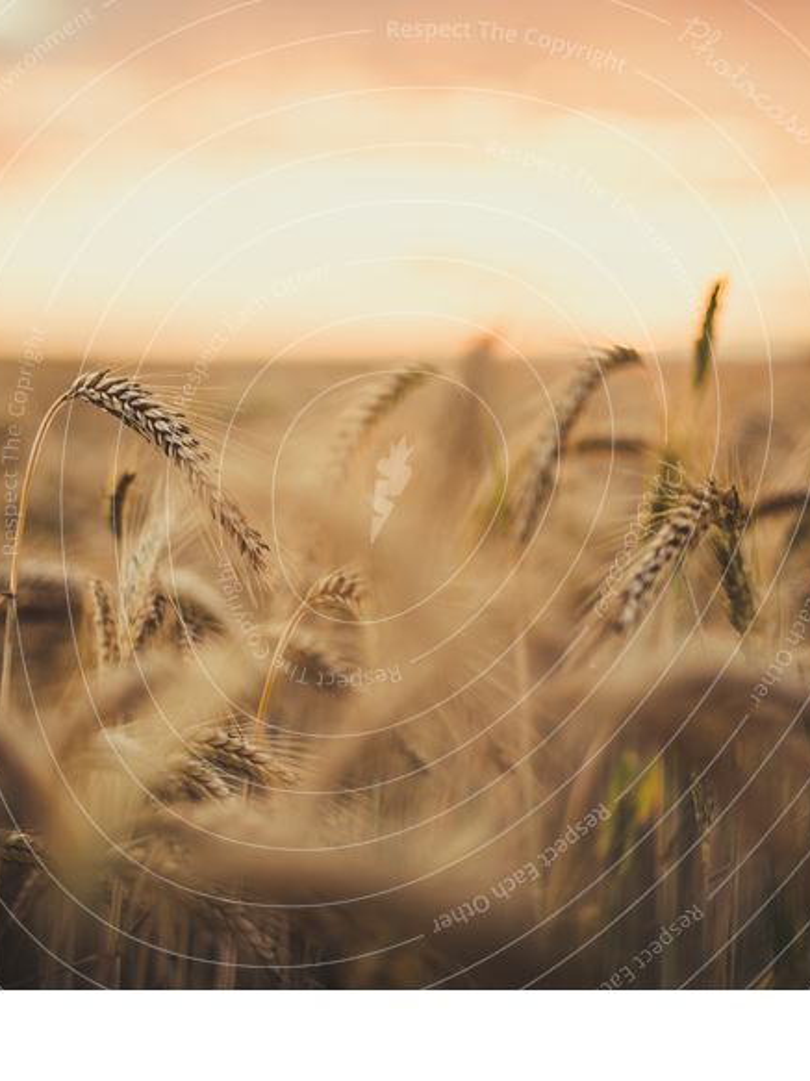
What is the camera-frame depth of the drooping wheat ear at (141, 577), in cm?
55.9
